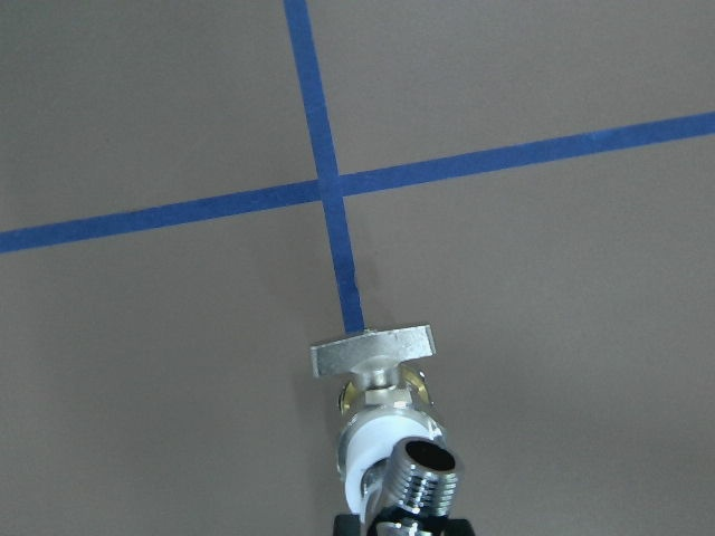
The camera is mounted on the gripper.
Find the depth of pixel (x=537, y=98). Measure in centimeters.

23.4cm

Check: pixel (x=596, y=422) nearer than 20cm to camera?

no

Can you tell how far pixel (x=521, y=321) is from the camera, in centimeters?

25.3cm

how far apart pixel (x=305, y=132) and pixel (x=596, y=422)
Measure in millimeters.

205mm

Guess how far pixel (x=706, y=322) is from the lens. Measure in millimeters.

252mm

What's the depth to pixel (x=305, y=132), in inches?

9.4in

